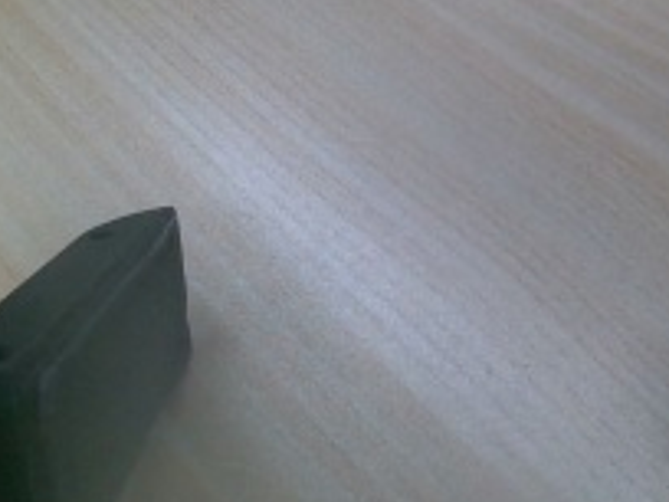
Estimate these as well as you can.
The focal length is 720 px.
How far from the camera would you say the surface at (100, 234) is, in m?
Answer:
0.085
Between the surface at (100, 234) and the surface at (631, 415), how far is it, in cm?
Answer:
7.2
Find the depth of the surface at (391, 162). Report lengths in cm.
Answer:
11.6
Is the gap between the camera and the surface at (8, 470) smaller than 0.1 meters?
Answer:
yes
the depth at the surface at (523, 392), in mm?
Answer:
98
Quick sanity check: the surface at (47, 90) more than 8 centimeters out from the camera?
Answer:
yes
